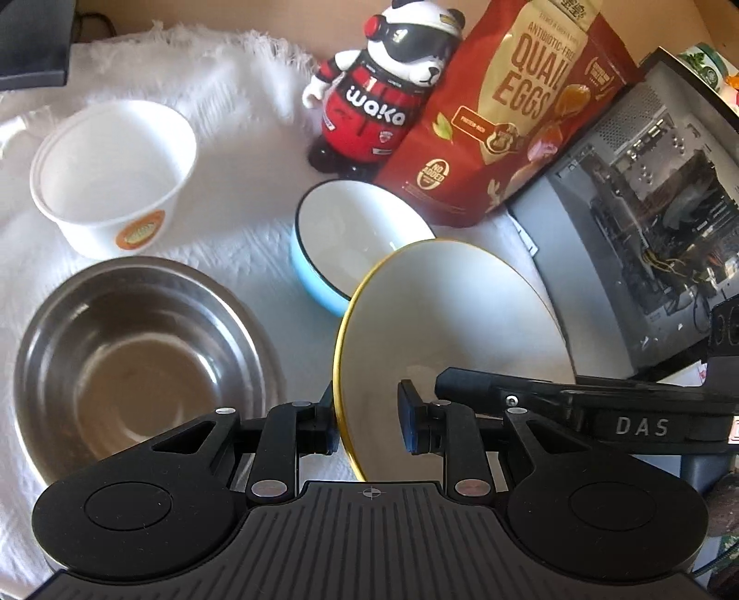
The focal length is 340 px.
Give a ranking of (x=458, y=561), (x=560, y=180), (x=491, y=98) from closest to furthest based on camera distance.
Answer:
(x=458, y=561) → (x=491, y=98) → (x=560, y=180)

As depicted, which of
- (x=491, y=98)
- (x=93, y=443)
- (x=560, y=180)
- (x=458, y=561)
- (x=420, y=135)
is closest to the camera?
(x=458, y=561)

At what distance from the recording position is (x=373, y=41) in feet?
0.845

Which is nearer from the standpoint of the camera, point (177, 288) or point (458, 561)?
point (458, 561)

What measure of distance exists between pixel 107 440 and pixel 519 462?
0.248 m

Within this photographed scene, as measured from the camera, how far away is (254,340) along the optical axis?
0.683ft

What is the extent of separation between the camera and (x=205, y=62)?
11.31 inches

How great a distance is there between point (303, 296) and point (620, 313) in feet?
1.225

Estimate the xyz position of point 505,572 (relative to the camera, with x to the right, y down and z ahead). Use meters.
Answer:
(0.021, 0.041, 0.038)

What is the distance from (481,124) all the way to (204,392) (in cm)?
35.4

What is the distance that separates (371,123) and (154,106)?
216mm

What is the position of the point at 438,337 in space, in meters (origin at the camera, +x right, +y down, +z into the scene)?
(0.037, 0.018, 0.187)

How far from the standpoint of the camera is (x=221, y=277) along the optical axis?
28.1 cm

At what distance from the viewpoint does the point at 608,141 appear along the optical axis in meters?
0.369

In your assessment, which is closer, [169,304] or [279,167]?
[169,304]

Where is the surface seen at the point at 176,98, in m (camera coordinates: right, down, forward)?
(-0.217, -0.230, 0.289)

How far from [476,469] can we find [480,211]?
43.6 cm

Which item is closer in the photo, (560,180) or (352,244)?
(352,244)

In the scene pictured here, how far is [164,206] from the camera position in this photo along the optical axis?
0.217 metres

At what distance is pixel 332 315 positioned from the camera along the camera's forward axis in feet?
1.043

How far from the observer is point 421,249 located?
17.0 cm

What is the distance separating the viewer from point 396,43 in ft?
0.818

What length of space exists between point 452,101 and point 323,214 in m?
0.177
